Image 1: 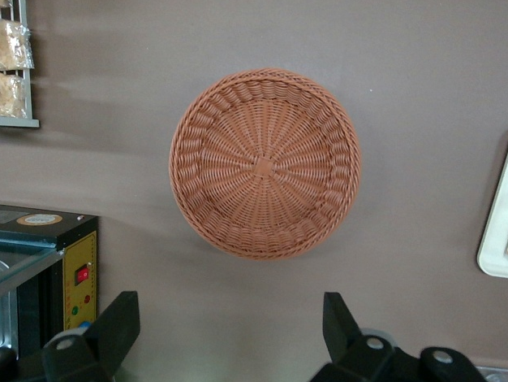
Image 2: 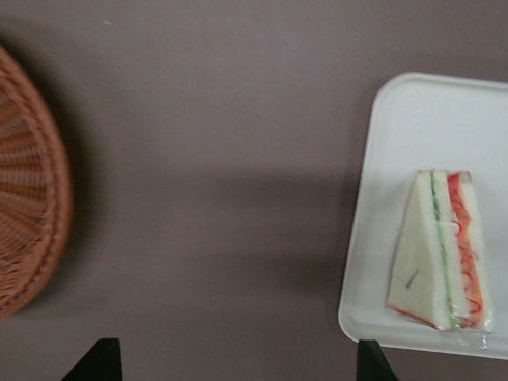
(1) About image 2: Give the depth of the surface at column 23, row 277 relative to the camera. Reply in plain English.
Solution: 37.2cm, roughly.
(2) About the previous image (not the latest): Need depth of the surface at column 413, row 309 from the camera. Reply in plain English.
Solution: The depth is 57.3cm.
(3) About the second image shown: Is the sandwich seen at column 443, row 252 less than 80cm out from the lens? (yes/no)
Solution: Yes.
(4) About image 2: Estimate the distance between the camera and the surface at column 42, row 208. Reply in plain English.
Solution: 38.5cm or so.
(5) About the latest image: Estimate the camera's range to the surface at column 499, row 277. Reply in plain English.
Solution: Approximately 38.1cm.
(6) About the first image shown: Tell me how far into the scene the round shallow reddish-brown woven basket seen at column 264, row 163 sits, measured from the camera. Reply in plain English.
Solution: 51.3cm from the camera.
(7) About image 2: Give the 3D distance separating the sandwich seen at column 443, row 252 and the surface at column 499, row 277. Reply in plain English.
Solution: It's about 12.1cm.
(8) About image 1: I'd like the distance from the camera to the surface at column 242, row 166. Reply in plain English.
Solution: 51.7cm, roughly.
